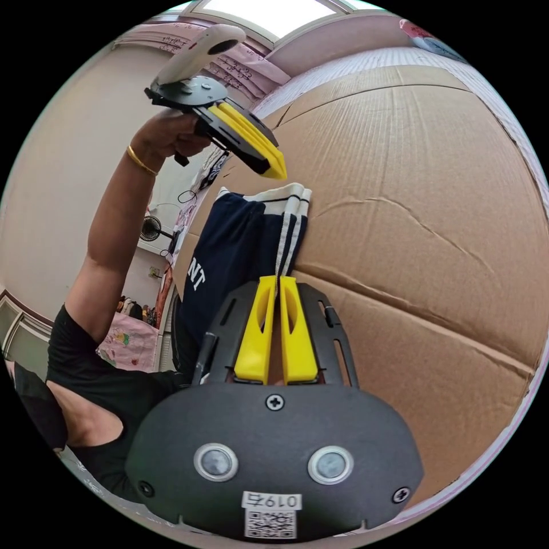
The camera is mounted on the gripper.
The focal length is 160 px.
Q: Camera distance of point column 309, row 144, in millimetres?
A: 723
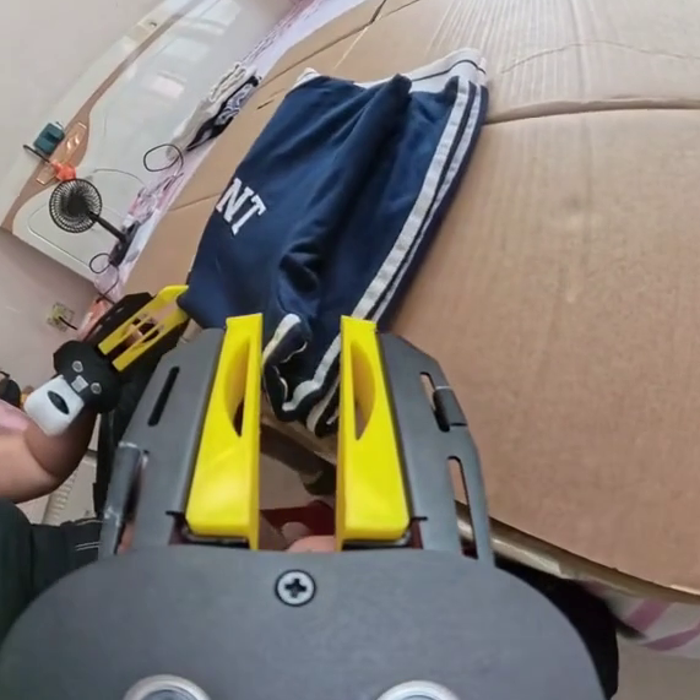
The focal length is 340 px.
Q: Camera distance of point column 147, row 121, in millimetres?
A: 3477
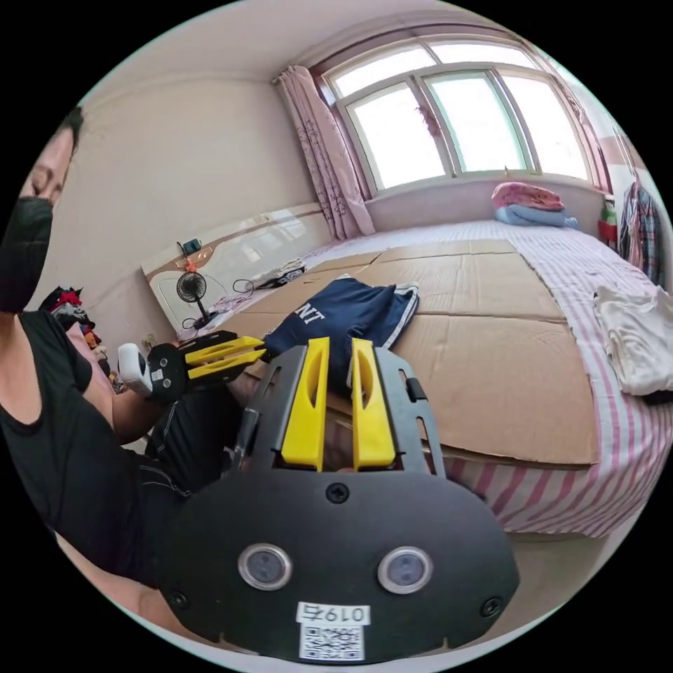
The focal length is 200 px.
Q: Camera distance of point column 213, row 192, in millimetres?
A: 3636
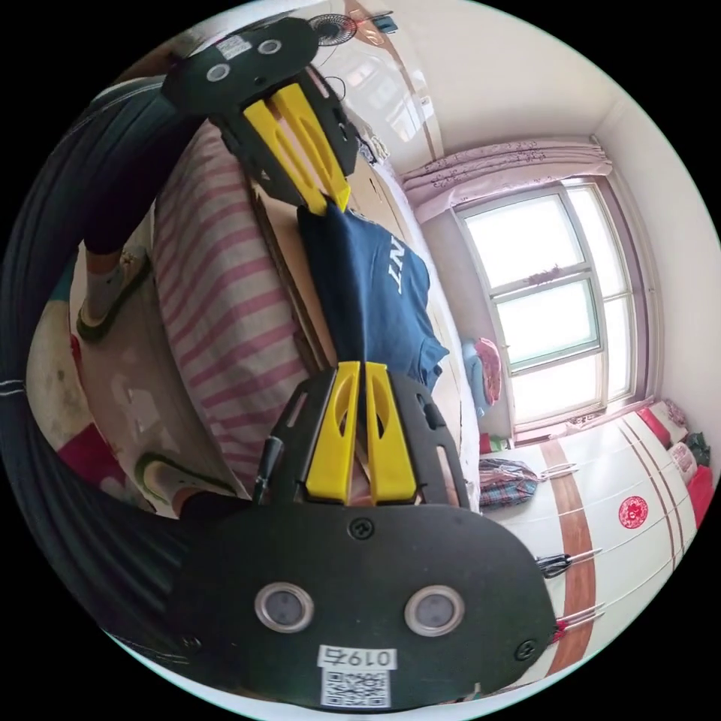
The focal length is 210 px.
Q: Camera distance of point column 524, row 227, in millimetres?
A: 4453
